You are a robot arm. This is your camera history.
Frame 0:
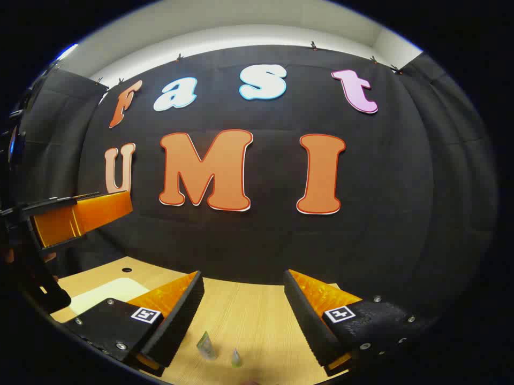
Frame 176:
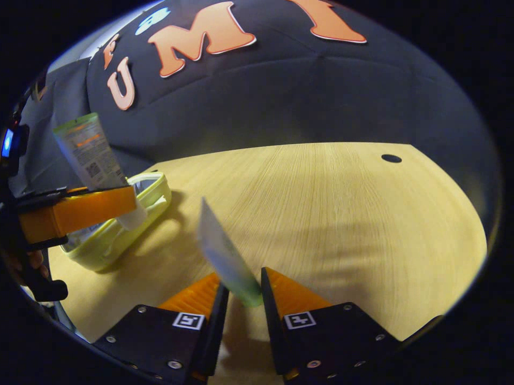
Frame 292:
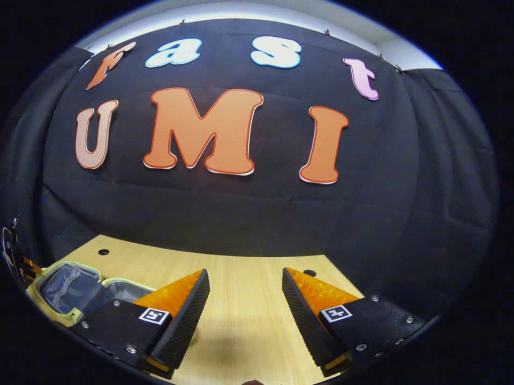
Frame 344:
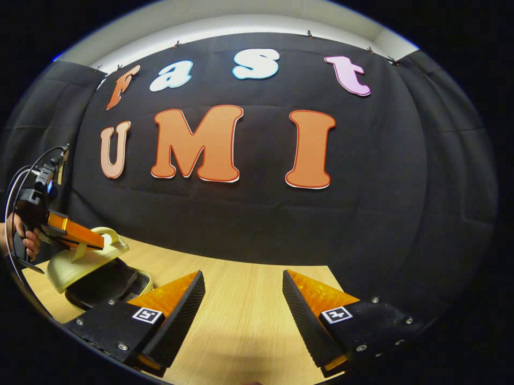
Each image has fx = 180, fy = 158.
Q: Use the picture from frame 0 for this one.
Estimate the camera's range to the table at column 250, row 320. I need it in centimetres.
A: approx. 40.7 cm
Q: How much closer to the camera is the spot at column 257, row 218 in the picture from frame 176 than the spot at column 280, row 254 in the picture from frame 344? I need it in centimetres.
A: 36.0 cm
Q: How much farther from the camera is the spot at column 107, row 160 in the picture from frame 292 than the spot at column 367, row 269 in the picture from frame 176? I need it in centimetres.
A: 30.5 cm
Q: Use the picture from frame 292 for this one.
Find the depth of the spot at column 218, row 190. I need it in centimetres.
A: approx. 52.9 cm
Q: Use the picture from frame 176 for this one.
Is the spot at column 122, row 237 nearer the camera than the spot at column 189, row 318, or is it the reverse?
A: the spot at column 189, row 318
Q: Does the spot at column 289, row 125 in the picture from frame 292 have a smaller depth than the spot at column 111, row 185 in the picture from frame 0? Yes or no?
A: yes
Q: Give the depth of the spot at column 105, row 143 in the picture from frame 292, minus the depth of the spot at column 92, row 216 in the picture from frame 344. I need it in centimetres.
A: -25.1 cm
